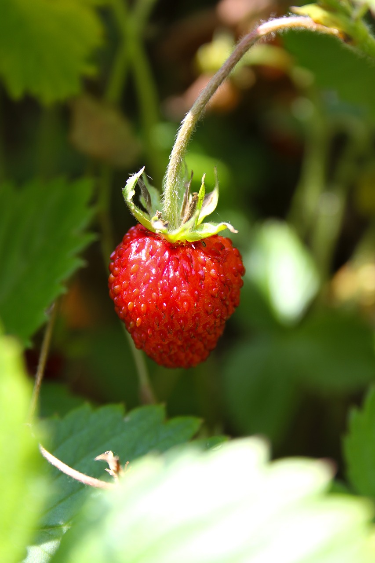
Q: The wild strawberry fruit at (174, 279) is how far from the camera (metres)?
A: Around 0.096 metres.
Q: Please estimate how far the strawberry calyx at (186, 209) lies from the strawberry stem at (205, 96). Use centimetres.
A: Approximately 1.2 centimetres.
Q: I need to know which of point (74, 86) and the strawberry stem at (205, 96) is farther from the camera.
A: Point (74, 86) is farther.
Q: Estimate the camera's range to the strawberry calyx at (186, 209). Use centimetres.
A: 9.9 centimetres from the camera.
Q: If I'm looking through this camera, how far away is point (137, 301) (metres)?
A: Roughly 0.097 metres from the viewpoint.
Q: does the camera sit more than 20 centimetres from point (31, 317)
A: no
